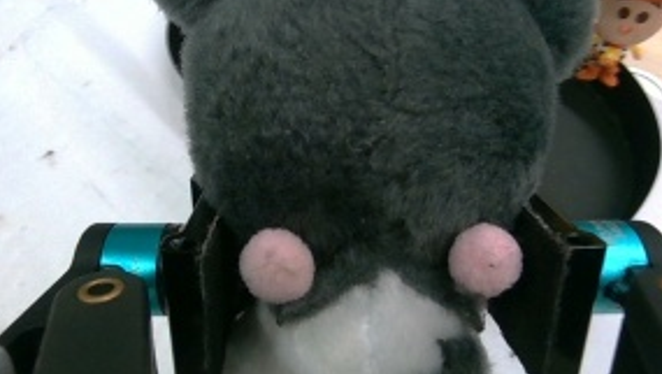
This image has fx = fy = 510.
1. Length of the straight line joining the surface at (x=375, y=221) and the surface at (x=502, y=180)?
around 2.0 centimetres
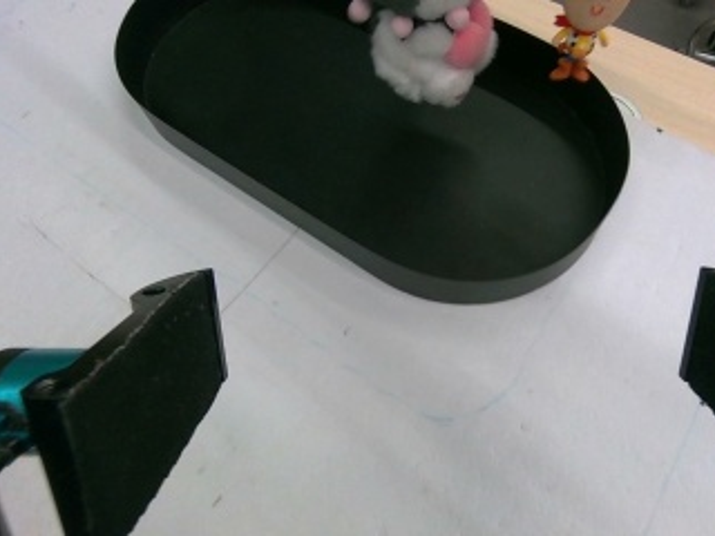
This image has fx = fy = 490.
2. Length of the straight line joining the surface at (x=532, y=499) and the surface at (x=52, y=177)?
around 29.7 centimetres
